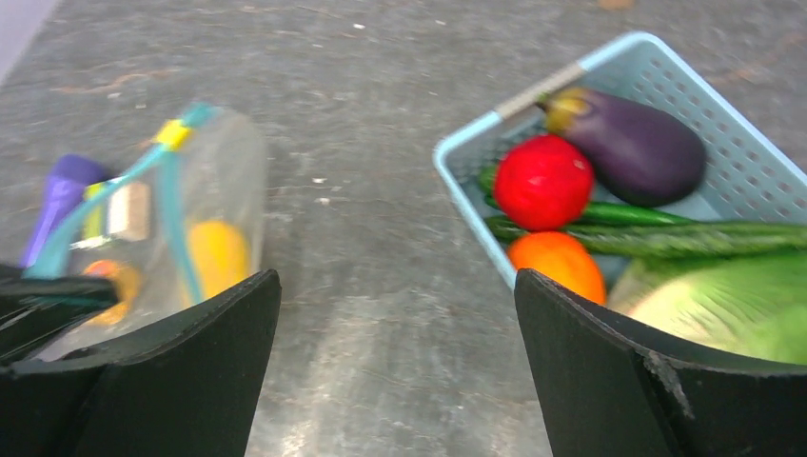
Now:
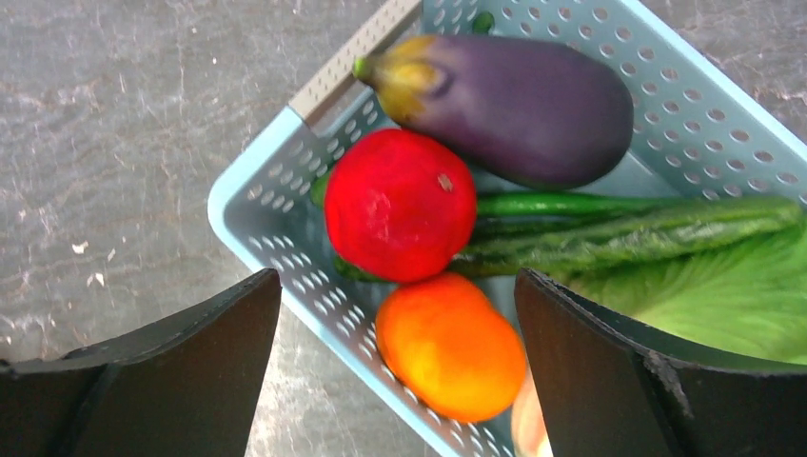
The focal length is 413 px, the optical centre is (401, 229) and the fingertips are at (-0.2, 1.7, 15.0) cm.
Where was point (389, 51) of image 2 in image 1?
[560, 92]
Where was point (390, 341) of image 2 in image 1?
[520, 255]
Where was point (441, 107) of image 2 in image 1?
[584, 125]
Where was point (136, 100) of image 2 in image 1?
[380, 105]
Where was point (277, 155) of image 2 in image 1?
[480, 136]
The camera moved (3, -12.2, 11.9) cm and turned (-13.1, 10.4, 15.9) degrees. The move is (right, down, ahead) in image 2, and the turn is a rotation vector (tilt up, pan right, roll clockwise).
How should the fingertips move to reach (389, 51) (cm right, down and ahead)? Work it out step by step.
In image 1: (560, 92)
Lens distortion: small
With the camera's turn undone = (560, 92) rotated by (13.1, -10.4, -15.9) degrees = (434, -46)
Parallax in y = -46 - 51 = -97 px
Pixels from centre = -46 - 229 = -275 px
Depth = (focal length · move down - pixels from centre · move ahead) / parallax = (413 · (-12.2) - (-275) · 11.9) / (-97) = (-5038.6 - (-3272.5)) / (-97) = -1766.1 / (-97) = 18.2 cm
Right of the camera = (x - centre x) · depth / focal length = (389 - 401) · 18.2 / 413 = -0.5 cm
Down from the camera = (y - centre y) · depth / focal length = (51 - 229) · 18.2 / 413 = -7.8 cm
From the fingertips = (right, down, depth) - fingertips = (-0.5, -7.8, 18.2) - (-0.2, 1.7, 15.0) = (-0.3, -9.5, 3.2) cm
Would the fingertips close on that exact spot? no
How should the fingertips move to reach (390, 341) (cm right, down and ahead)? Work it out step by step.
In image 1: (520, 255)
Lens distortion: small
With the camera's turn undone = (520, 255) rotated by (13.1, -10.4, -15.9) degrees = (434, 139)
Parallax in y = 139 - 341 = -202 px
Pixels from centre = 139 - 229 = -90 px
Depth = (focal length · move down - pixels from centre · move ahead) / parallax = (413 · (-12.2) - (-90) · 11.9) / (-202) = (-5038.6 - (-1071)) / (-202) = -3967.6 / (-202) = 19.6 cm
Right of the camera = (x - centre x) · depth / focal length = (390 - 401) · 19.6 / 413 = -0.5 cm
Down from the camera = (y - centre y) · depth / focal length = (341 - 229) · 19.6 / 413 = 5.3 cm
From the fingertips = (right, down, depth) - fingertips = (-0.5, 5.3, 19.6) - (-0.2, 1.7, 15.0) = (-0.3, 3.6, 4.6) cm
Would the fingertips close on that exact spot? no
